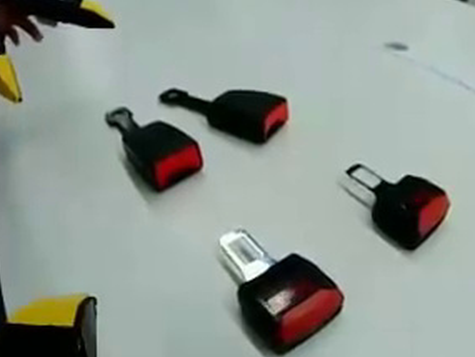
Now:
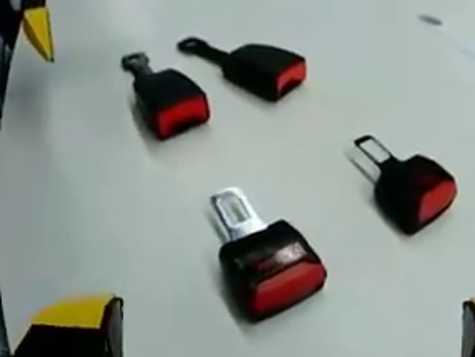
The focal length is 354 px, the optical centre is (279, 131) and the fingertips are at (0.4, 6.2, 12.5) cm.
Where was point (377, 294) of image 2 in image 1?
[393, 310]
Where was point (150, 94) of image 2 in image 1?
[142, 148]
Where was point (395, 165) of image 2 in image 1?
[388, 189]
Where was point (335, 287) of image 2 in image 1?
[353, 309]
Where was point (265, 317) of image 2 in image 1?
[292, 347]
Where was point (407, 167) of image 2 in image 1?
[399, 188]
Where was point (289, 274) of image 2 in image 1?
[309, 303]
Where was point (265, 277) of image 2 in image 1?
[287, 309]
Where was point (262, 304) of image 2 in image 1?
[287, 335]
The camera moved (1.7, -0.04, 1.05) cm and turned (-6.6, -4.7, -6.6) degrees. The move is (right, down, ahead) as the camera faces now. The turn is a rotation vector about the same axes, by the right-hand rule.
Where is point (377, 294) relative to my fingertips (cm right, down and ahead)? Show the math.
Match in image 1: (393, 310)
Lens distortion: too large to triangulate
Depth by eye ≈ 19.8 cm
Right of the camera ≈ 6.1 cm
Down from the camera ≈ 10.2 cm
Offset = (right, down, depth) - fingertips = (6.1, 10.2, 19.8) - (0.4, 6.2, 12.5) = (5.7, 4.0, 7.3) cm
Is that point where the fingertips would close? no
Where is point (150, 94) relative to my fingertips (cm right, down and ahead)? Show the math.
Match in image 1: (142, 148)
Lens distortion: small
Corrected for the turn = (142, 148) rotated by (6.6, 4.7, 6.6) degrees = (175, 93)
Shift in x = 175 - 150 = 25 px
Pixels from centre = 175 - 279 = -104 px
Depth = (focal length * move right - pixels from centre * move ahead) / shift = (354 * 1.7 - (-104) * 1.05) / 25 = (601.8 - (-109.2)) / 25 = 711 / 25 = 28.4 cm
Right of the camera ≈ -10.9 cm
Down from the camera ≈ -3.1 cm
Offset = (right, down, depth) - fingertips = (-10.9, -3.1, 28.4) - (0.4, 6.2, 12.5) = (-11.3, -9.3, 15.9) cm
Is that point where the fingertips would close? no
